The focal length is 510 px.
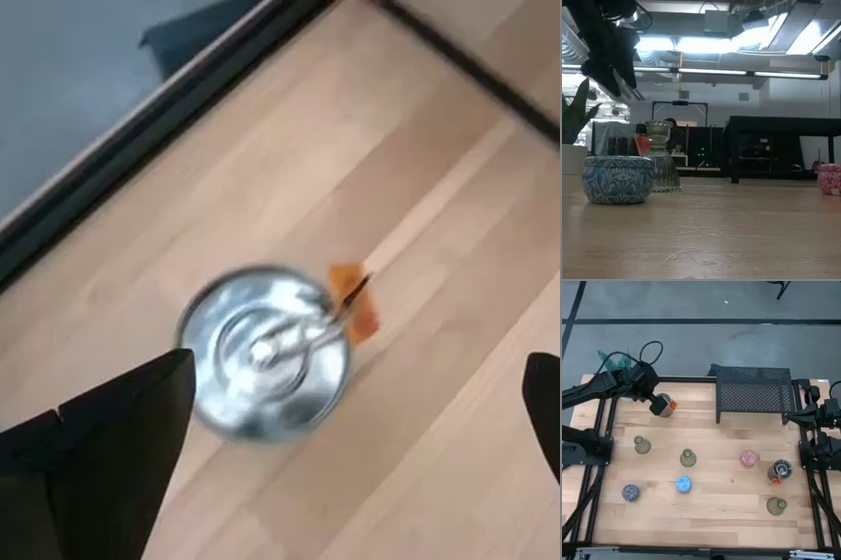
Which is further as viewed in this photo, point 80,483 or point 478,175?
point 478,175

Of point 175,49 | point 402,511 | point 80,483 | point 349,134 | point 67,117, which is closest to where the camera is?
point 80,483

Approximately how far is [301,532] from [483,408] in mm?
125

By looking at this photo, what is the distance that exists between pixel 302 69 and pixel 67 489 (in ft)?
1.096

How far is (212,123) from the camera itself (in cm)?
33.9

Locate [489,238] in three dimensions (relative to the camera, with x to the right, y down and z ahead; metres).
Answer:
(0.133, -0.026, 0.312)

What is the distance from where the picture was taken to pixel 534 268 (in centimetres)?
30.7

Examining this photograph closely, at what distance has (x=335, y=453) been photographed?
0.283 meters

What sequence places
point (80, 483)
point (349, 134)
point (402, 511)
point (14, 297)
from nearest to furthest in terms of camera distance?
1. point (80, 483)
2. point (402, 511)
3. point (14, 297)
4. point (349, 134)

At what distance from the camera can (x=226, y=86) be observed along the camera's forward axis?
0.343 meters

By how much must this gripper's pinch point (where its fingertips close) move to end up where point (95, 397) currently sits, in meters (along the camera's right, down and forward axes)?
(-0.046, -0.002, -0.028)

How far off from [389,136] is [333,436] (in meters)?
0.196

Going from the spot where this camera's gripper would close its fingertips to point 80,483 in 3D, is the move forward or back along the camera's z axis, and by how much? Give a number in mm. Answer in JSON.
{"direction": "back", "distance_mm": 42}

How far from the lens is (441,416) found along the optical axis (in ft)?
0.939

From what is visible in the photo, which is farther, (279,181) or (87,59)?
(87,59)

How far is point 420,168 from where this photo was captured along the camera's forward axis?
32.6 centimetres

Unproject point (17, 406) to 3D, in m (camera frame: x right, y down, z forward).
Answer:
(-0.149, 0.073, 0.295)

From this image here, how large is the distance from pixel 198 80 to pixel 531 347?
0.271m

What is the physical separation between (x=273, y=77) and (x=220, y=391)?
231 mm

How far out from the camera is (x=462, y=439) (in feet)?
0.926

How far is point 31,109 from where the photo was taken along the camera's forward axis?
4.235ft

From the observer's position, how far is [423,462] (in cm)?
28.0

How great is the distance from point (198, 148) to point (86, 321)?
130 mm

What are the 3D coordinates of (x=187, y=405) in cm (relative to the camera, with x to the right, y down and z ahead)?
(-1.9, 2.5, 10.3)

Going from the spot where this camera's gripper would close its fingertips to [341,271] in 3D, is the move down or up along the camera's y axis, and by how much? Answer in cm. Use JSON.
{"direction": "up", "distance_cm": 2.4}

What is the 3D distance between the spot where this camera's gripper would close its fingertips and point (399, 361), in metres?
0.196

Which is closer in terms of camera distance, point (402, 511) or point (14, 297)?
point (402, 511)
